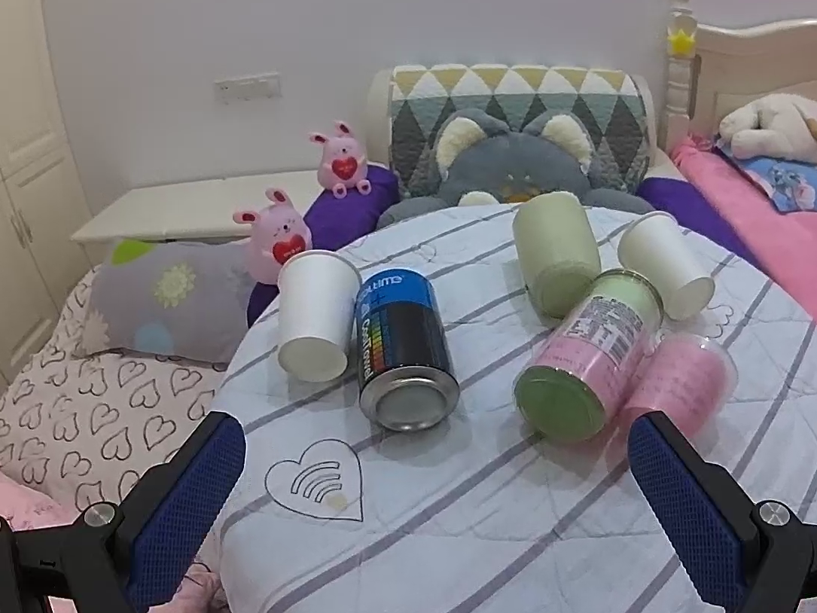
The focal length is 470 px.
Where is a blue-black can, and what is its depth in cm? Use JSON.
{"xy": [403, 352], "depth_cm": 28.6}
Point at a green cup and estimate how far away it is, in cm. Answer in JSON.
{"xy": [557, 250], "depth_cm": 38.1}
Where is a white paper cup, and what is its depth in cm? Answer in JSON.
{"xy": [314, 314], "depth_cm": 33.0}
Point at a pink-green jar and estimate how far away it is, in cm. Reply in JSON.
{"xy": [583, 363], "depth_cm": 26.3}
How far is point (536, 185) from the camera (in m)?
0.989
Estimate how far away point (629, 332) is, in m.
0.291
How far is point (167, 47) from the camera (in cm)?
121.6
